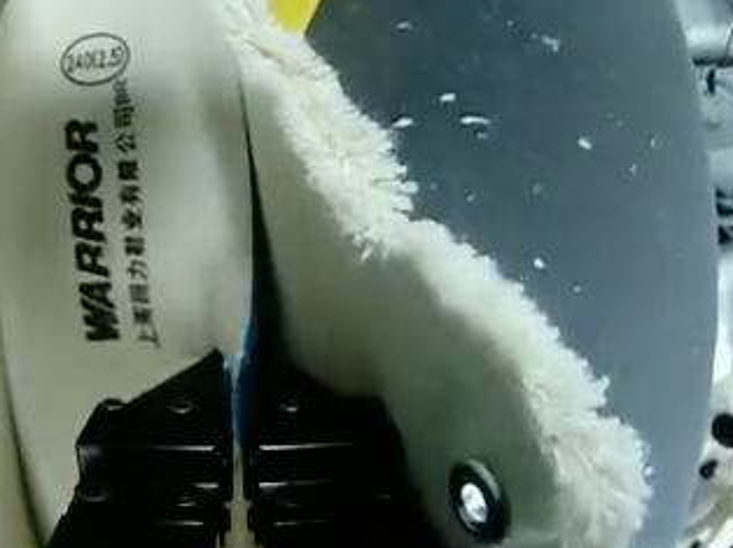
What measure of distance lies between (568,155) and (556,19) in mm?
43

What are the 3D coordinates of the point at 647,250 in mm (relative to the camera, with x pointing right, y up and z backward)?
(99, 3, -152)

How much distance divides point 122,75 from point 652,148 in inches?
6.43

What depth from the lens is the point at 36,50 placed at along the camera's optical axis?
0.080m

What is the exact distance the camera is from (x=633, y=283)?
0.152 meters

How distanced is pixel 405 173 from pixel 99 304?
0.272 feet

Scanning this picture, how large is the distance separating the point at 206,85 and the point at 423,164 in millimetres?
65

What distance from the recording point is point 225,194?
93 millimetres

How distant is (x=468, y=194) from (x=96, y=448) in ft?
0.357

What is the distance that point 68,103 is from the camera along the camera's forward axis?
0.278ft

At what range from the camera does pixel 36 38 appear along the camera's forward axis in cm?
7.9

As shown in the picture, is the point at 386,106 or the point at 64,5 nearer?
the point at 64,5

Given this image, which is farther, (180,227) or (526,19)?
(526,19)

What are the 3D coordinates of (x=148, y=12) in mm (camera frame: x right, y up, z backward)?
(-41, 51, -79)

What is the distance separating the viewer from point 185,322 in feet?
0.326

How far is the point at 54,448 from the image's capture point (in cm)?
9.2

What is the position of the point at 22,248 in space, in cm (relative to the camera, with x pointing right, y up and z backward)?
(-7.5, 0.3, -8.9)

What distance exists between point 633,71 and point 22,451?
0.690 ft

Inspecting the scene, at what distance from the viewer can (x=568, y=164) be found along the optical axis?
140mm

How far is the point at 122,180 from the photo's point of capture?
3.57 inches

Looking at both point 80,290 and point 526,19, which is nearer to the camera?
point 80,290
